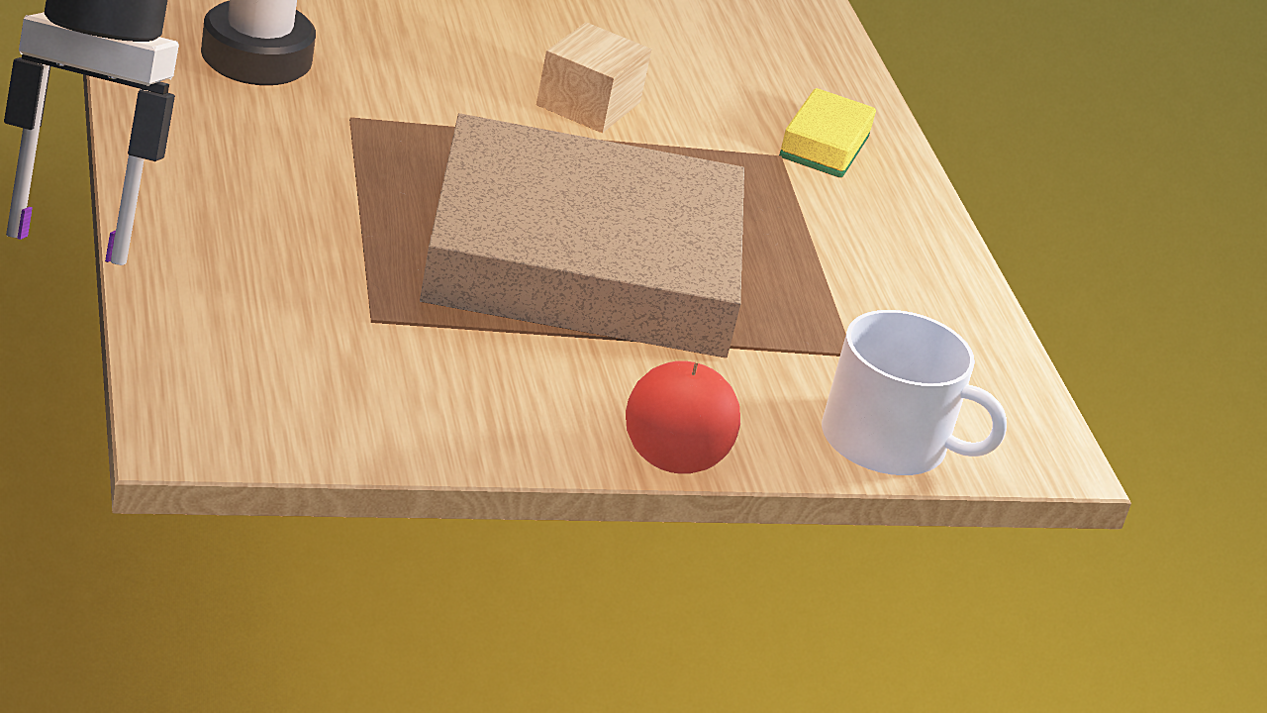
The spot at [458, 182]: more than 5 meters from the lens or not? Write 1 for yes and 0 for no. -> 0
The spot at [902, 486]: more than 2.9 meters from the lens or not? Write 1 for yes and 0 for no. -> 0
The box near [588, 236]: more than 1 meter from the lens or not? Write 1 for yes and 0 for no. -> 1
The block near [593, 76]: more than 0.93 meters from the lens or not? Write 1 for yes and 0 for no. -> 1
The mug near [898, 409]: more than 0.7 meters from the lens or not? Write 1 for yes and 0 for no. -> 1
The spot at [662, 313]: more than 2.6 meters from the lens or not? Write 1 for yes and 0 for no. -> 0
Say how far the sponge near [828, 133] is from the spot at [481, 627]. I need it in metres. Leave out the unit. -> 0.67
